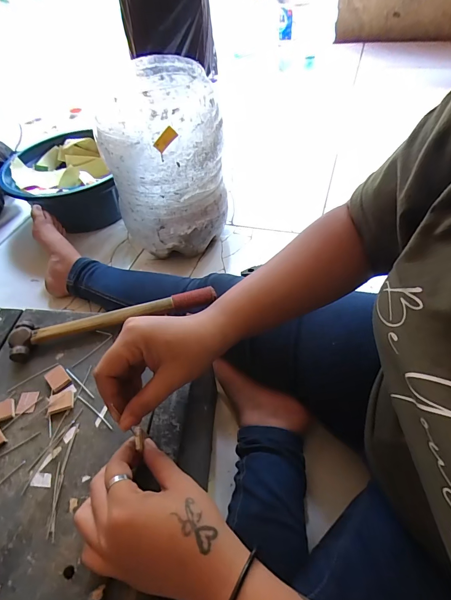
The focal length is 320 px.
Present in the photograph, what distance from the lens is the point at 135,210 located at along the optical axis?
2.141ft

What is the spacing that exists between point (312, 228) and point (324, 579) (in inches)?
12.84

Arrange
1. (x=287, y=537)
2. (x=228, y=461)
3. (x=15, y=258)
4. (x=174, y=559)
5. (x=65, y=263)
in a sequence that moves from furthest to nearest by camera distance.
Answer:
(x=15, y=258) > (x=65, y=263) > (x=228, y=461) > (x=287, y=537) > (x=174, y=559)

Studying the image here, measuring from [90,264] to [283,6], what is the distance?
165.3cm

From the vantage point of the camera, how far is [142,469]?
0.26 meters

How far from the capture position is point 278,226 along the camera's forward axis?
2.41 m

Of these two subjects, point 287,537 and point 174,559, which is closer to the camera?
point 174,559

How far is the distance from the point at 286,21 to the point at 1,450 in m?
1.95

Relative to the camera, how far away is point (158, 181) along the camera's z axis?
588 millimetres

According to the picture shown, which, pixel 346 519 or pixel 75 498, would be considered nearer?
pixel 75 498

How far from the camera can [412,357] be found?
0.671 ft

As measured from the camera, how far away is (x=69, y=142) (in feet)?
3.09

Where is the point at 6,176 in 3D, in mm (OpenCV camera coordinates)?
(-550, -309, 805)

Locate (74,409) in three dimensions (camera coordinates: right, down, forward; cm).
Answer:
(-15.3, 11.0, 31.9)

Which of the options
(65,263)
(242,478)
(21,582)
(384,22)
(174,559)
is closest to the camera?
(174,559)

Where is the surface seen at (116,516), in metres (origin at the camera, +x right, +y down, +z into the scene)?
(-0.071, 0.141, 0.204)

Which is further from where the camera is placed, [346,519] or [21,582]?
[346,519]

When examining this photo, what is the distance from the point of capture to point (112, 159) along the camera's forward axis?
575 mm

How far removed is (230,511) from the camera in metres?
0.38

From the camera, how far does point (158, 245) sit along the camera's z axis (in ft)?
2.29

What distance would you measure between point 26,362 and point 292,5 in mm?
1825

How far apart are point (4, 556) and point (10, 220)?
91.7 centimetres

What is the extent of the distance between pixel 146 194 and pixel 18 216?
22.18 inches
